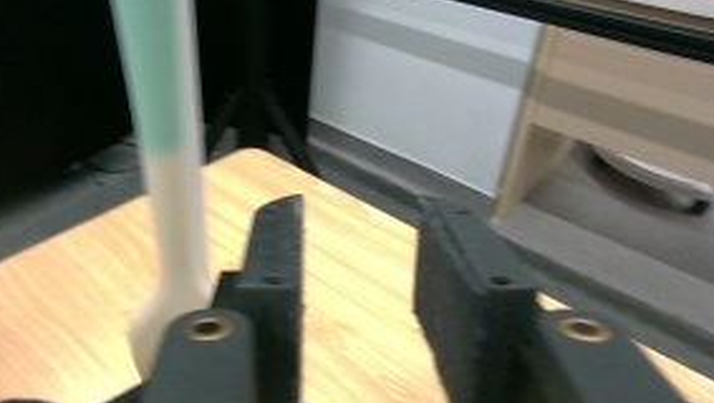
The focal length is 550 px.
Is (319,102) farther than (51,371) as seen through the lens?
Yes

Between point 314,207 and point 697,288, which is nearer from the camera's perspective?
point 314,207

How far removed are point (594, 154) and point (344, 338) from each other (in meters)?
1.84

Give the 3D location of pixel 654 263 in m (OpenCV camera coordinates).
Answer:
(0.822, 0.172, 1.582)

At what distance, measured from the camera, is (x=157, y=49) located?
143 mm

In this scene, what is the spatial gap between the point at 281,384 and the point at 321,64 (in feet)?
6.04

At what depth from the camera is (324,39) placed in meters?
1.79

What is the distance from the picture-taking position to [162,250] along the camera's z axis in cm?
18.5

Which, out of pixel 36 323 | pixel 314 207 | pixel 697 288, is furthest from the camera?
pixel 697 288

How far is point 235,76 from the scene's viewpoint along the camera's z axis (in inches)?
63.53

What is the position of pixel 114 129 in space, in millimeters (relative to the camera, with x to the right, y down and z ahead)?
(-741, -220, 1624)

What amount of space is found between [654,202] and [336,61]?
1127 mm

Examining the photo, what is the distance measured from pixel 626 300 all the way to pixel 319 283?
1.18 metres

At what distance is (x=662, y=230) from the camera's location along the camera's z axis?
1.72m

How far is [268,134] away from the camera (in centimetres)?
171.6

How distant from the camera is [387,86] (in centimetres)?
172.7

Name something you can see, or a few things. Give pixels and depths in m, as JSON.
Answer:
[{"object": "utensil", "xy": [165, 119], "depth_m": 0.155}]

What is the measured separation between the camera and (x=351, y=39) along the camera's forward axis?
1.72 metres
